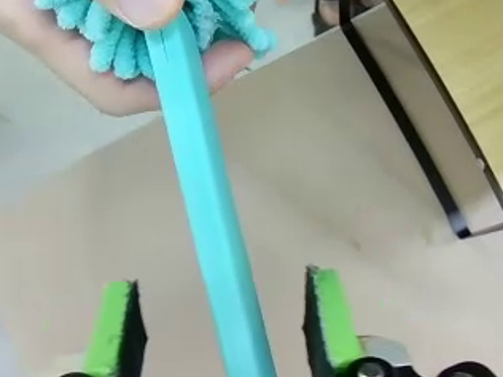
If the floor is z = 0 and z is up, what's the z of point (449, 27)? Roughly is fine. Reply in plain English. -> Relative to the floor, the height of point (449, 27) is 0.16 metres.
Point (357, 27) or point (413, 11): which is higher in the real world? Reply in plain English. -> The one that's higher is point (413, 11).
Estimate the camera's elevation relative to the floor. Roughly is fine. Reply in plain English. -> The camera is 0.47 metres above the floor.
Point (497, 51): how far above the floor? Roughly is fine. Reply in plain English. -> Relative to the floor, the height of point (497, 51) is 0.16 metres.
